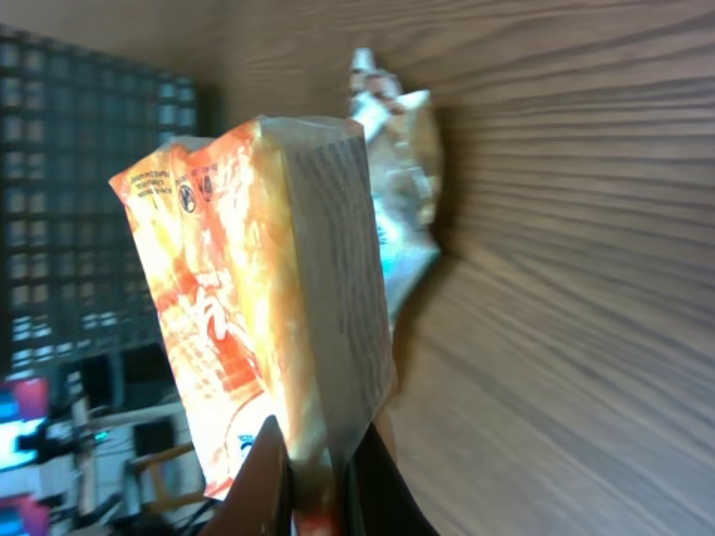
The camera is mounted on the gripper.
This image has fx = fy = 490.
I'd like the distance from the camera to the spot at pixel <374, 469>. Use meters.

It's 0.072m away.

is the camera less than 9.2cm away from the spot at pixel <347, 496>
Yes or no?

Yes.

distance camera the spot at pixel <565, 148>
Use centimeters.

About 24.0cm from the camera.

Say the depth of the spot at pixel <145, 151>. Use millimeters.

I'd say 563mm.

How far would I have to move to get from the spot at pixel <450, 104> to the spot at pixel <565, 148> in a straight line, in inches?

I get 3.4in.

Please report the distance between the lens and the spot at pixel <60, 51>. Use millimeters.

485mm.

